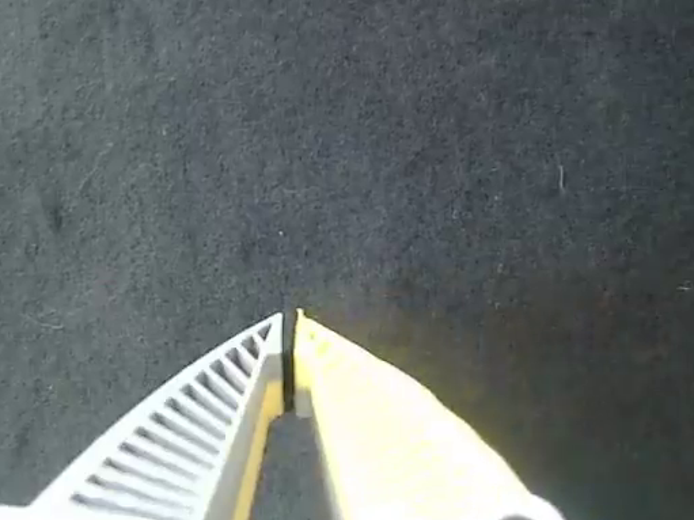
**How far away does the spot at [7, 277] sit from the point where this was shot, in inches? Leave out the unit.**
8

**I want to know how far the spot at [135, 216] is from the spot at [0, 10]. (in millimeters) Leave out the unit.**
115

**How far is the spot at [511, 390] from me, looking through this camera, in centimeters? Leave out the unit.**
15

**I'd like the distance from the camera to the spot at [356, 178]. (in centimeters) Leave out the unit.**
18

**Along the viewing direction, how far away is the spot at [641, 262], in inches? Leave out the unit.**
6

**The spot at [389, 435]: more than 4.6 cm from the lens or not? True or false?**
True

